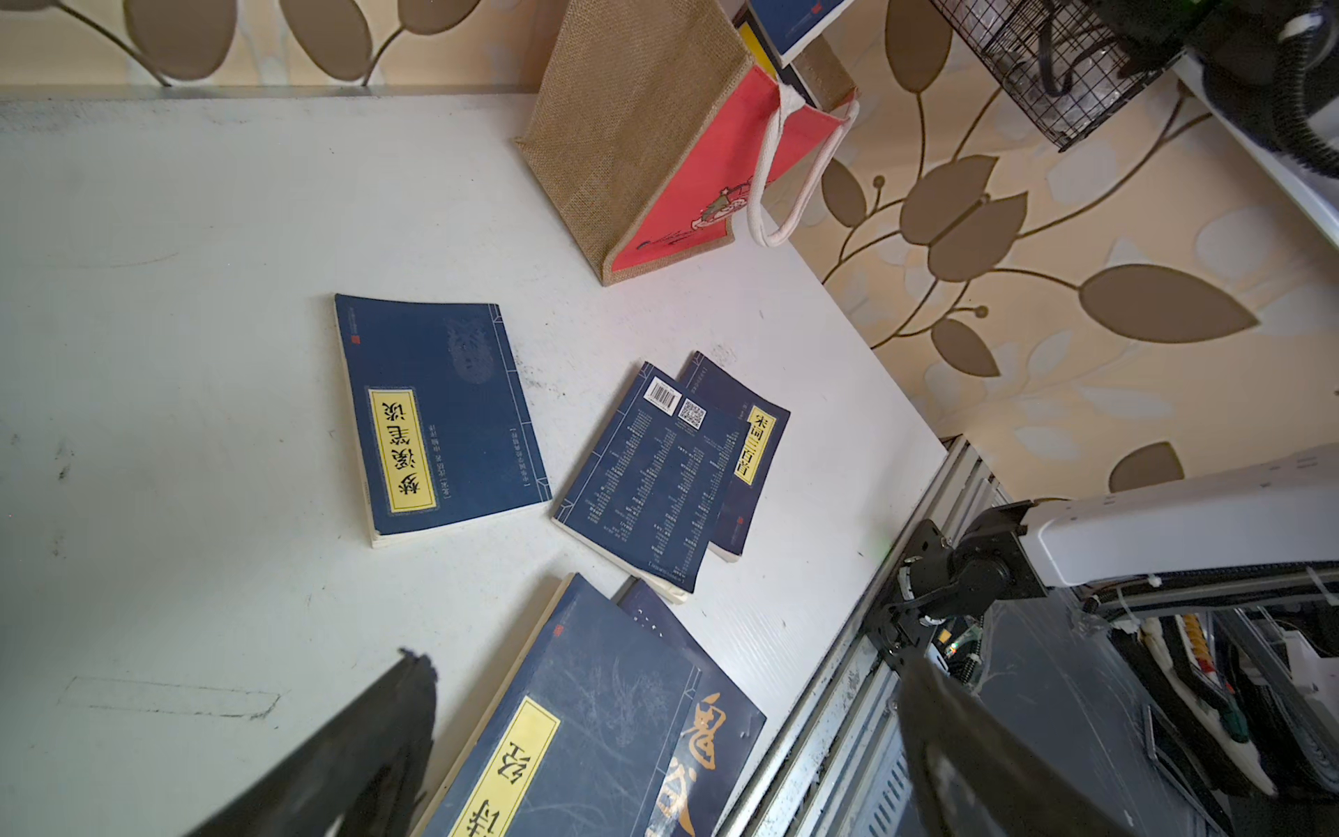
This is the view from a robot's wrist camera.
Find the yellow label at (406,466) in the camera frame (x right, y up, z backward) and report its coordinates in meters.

(-0.189, -0.034, -0.338)

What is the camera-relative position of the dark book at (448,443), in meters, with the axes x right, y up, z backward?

(-0.171, -0.020, -0.363)

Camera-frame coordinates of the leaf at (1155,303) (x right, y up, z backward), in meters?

(0.566, 0.123, -0.541)

